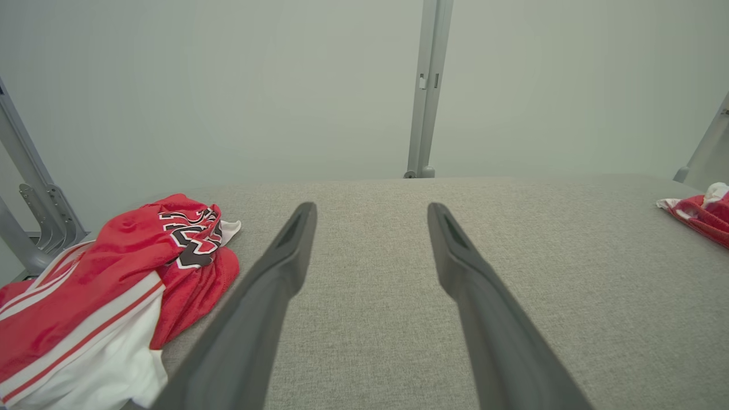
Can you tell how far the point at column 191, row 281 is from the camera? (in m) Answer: 0.234 m
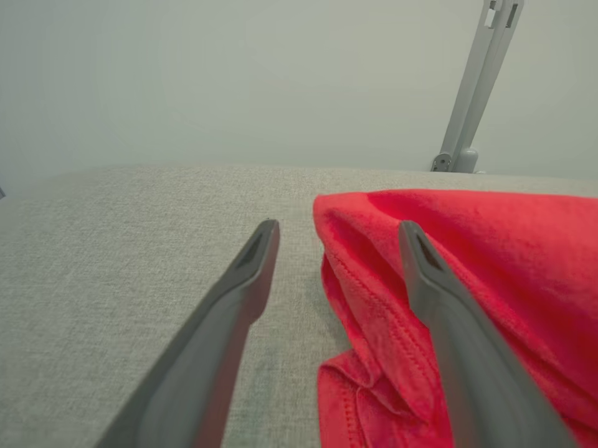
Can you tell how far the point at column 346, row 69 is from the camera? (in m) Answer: 0.497 m
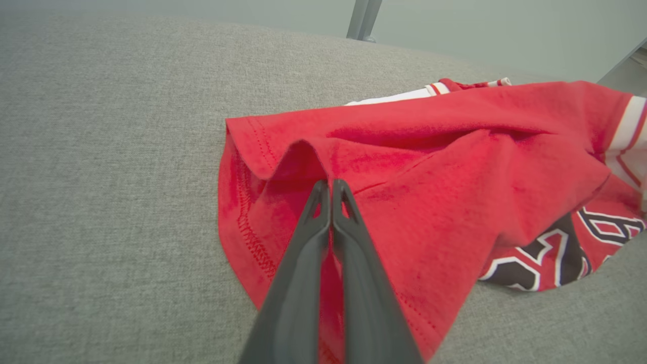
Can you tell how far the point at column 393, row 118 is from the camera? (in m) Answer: 0.147 m
